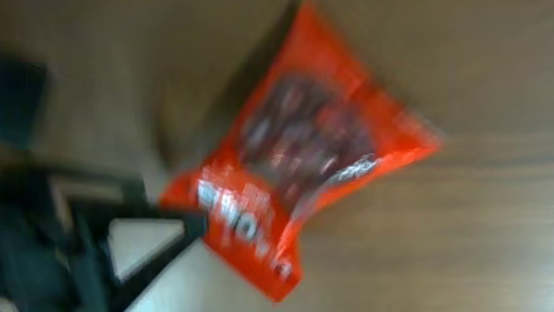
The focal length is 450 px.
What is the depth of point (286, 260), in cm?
30.1
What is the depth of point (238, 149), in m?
0.283
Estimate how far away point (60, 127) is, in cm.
34.6
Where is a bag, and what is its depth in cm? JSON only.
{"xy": [322, 136], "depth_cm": 26.8}
